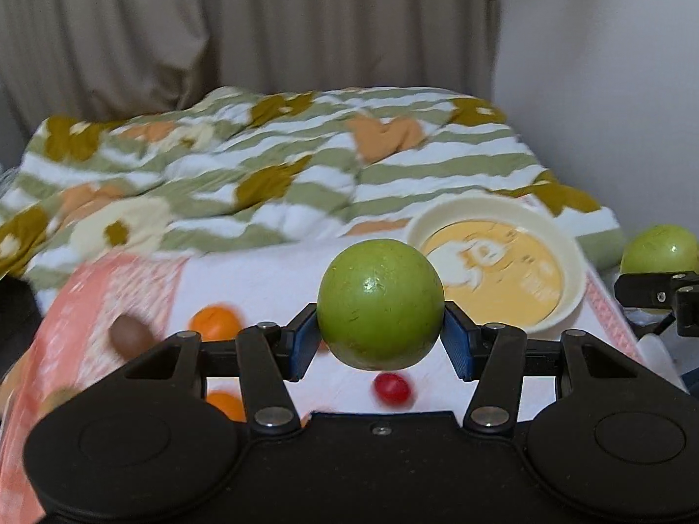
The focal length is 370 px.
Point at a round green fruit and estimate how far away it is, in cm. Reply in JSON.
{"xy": [379, 294], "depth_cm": 12.0}
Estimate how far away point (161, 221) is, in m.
0.710
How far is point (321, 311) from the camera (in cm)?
12.8
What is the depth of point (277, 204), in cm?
69.5
